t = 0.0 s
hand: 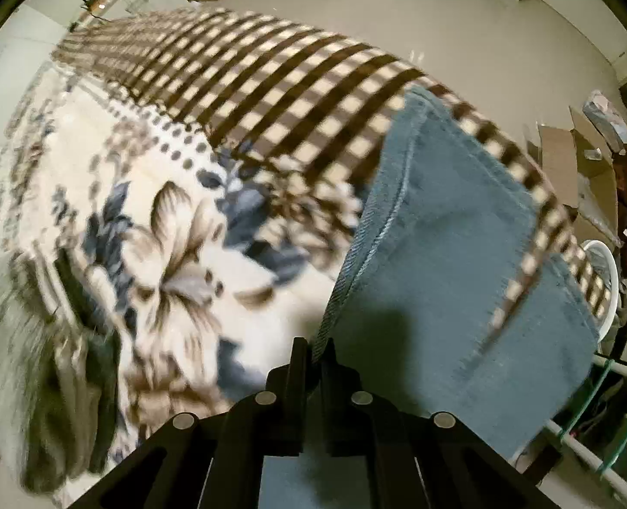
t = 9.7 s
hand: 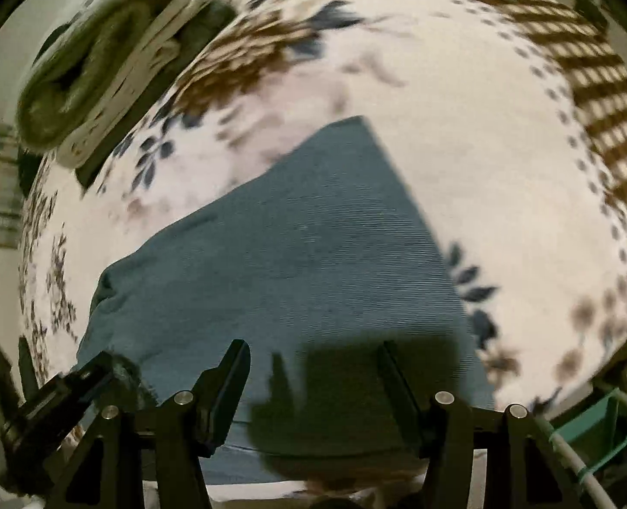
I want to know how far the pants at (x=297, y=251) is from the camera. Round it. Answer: Somewhere near 6 inches.
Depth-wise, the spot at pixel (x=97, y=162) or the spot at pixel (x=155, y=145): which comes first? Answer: That's the spot at pixel (x=155, y=145).
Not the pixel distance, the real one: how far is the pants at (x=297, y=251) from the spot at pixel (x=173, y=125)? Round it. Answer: Roughly 8 inches.
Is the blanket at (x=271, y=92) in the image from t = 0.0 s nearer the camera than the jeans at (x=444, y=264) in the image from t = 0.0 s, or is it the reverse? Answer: It's the jeans.
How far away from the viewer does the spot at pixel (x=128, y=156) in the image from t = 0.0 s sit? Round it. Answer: 6 inches, roughly.
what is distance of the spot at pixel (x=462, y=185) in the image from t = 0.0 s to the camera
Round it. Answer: 4 inches from the camera.
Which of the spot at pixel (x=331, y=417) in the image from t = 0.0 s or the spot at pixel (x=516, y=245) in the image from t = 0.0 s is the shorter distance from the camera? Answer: The spot at pixel (x=331, y=417) in the image from t = 0.0 s, by the look of it.
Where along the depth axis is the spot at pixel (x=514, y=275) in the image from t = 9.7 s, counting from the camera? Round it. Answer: Its depth is about 4 inches.
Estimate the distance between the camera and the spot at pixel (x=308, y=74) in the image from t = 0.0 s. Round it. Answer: Estimated at 5 inches.
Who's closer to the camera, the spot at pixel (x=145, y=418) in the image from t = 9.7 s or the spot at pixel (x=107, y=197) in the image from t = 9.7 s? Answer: The spot at pixel (x=145, y=418) in the image from t = 9.7 s, by the look of it.
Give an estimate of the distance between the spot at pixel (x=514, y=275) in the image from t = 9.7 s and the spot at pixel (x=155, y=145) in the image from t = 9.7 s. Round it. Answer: That's roughly 13 inches.
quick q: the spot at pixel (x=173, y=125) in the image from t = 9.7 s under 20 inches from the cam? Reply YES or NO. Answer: YES.
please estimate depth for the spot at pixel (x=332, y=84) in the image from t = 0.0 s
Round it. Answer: I'd estimate 5 inches.
